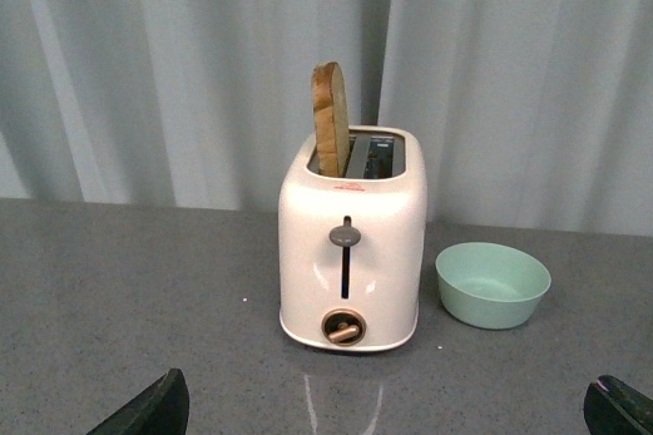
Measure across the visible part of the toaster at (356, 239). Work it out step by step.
True size ≈ 12.2 cm
Edges: (278, 239), (423, 239)
Size in the image = 423 - 278 = 145 px
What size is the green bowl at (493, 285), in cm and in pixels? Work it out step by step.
True size ≈ 11.0 cm
Edges: (439, 281), (545, 291)
Size in the image = sqrt((545 - 439)^2 + (291 - 281)^2) = 106 px
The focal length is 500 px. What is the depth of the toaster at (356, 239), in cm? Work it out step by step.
Depth = focal length * true size / size in the image = 500 * 12.2 / 145 = 42.1 cm
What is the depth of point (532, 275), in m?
0.544
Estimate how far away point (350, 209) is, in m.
0.392
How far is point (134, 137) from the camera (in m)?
0.727
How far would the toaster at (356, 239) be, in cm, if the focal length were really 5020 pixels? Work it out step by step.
Depth = focal length * true size / size in the image = 5020 * 12.2 / 145 = 422.4 cm
